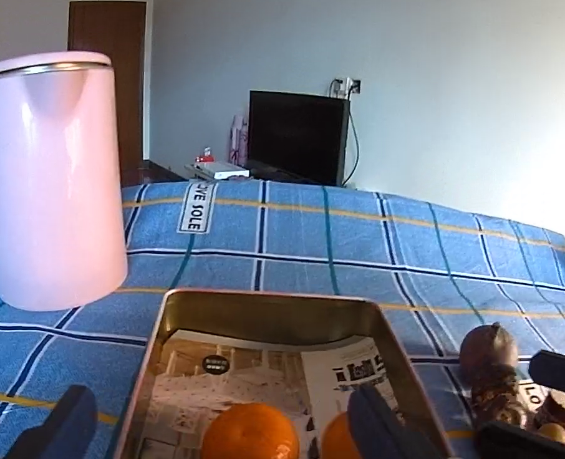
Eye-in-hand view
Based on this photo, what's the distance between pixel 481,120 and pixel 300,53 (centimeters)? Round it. 116 centimeters
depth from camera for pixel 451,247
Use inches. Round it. 19 inches
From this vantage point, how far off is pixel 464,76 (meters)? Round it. 1.34 meters
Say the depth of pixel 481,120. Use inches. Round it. 52 inches
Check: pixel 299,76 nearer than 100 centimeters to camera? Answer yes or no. no
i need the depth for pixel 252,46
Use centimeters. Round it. 245 centimeters
